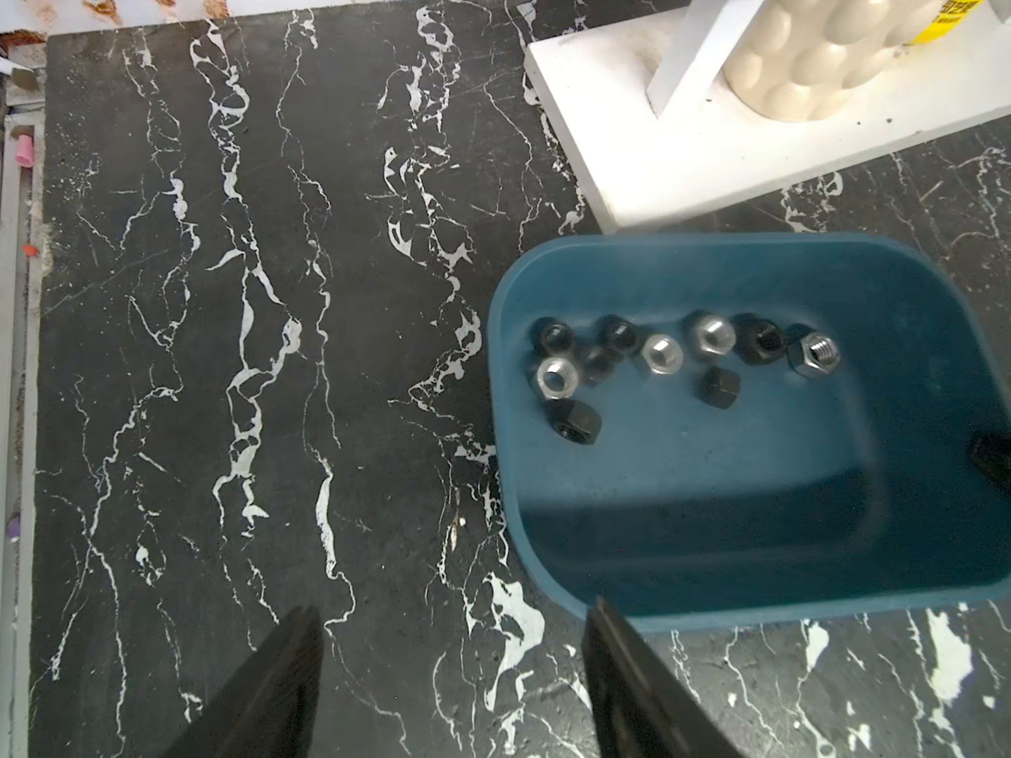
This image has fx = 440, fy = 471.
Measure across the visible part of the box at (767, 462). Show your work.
Actual size ≈ 16.7 cm
Edges: (748, 234), (781, 620)
Apparent size = √((781 − 748)² + (620 − 234)²) = 387 px
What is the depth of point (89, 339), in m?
0.254
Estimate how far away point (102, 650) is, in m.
0.213
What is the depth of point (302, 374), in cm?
25.7
